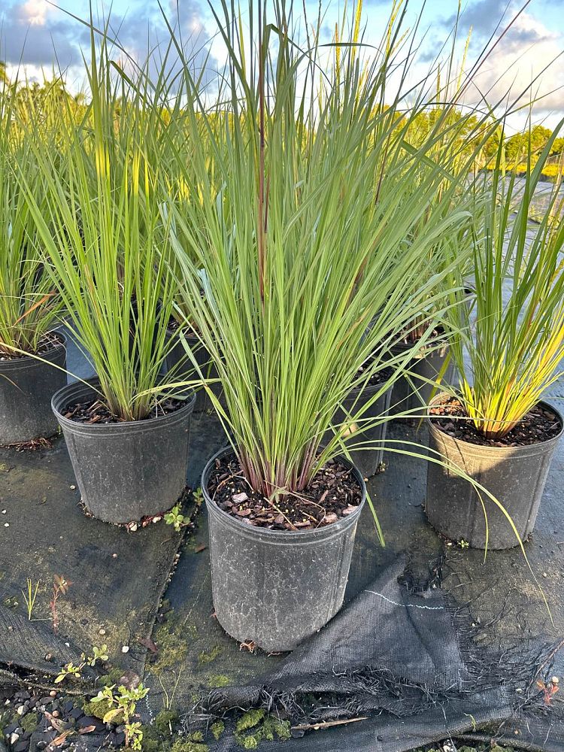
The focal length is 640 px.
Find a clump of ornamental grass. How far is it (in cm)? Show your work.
Position in the image: (108, 242)
Edge pixels: (93, 37), (129, 419)
Apparent size = √((129 − 93)² + (419 − 37)²) = 384 px
True size ≈ 77.0 cm
Depth = focal length × true size ÷ apparent size = 640 × 77.0 ÷ 384 = 128.3 cm
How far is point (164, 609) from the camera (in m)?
1.242
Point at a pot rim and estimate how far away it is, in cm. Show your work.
Position in the image: (282, 533)
Edge pixels: (205, 500), (356, 521)
Apparent size = √((356 − 205)² + (521 − 500)²) = 152 px
True size ≈ 25.1 cm
Depth = focal length × true size ÷ apparent size = 640 × 25.1 ÷ 152 = 105.7 cm
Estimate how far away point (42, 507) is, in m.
1.509
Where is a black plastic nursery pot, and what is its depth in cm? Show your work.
Position in the image: (277, 574)
Edge pixels: (212, 569), (346, 578)
Apparent size = √((346 − 212)² + (578 − 569)²) = 134 px
True size ≈ 23.3 cm
Depth = focal length × true size ÷ apparent size = 640 × 23.3 ÷ 134 = 111.3 cm
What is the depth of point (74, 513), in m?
1.497
